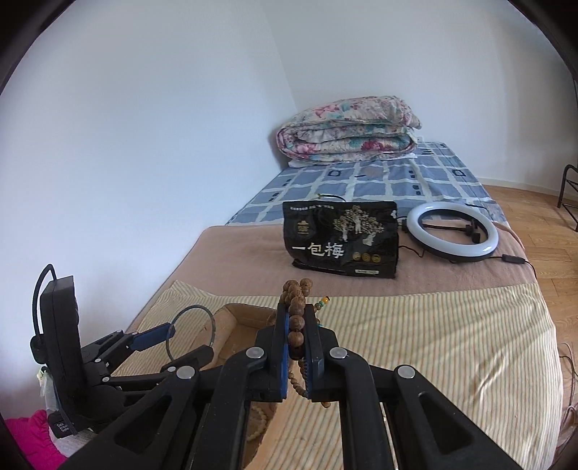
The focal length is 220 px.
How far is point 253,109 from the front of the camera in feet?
3.16

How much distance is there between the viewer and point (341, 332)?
347mm

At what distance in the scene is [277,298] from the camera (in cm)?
44.5

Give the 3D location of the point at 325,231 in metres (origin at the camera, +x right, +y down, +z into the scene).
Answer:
(0.069, -0.039, 0.441)

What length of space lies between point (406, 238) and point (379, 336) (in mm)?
270

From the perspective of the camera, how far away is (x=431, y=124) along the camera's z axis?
1106mm

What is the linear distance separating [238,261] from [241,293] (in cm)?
12.4

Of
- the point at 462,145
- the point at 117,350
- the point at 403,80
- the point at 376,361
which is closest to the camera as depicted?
the point at 117,350

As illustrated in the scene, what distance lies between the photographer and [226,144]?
0.83 metres

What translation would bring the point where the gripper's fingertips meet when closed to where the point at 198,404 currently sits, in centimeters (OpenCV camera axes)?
(-3.3, 1.7, -7.1)

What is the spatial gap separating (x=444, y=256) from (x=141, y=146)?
83.4 cm

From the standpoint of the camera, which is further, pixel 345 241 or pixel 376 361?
pixel 345 241

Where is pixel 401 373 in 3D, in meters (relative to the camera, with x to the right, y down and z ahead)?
(0.040, 0.045, 0.065)

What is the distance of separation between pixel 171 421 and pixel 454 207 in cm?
69.1

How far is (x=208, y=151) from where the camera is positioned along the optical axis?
2.446ft

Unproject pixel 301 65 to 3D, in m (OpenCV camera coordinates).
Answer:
(0.073, -1.288, 1.152)

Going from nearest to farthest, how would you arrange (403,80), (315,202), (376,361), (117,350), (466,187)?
1. (117,350)
2. (376,361)
3. (315,202)
4. (466,187)
5. (403,80)

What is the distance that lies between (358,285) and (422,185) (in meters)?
0.55

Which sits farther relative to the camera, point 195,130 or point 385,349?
point 195,130

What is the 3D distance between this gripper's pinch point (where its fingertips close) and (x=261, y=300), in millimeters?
337

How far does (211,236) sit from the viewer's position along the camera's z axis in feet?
2.38

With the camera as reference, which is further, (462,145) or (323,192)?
(462,145)

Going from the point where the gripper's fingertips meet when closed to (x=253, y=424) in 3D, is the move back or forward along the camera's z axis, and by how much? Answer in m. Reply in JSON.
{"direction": "forward", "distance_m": 0.117}

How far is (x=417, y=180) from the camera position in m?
0.74

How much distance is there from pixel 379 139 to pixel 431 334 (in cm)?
97.8

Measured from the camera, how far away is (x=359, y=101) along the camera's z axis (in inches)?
34.30

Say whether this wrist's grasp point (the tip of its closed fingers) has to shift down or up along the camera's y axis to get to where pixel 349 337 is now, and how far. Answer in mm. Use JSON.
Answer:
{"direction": "down", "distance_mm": 104}
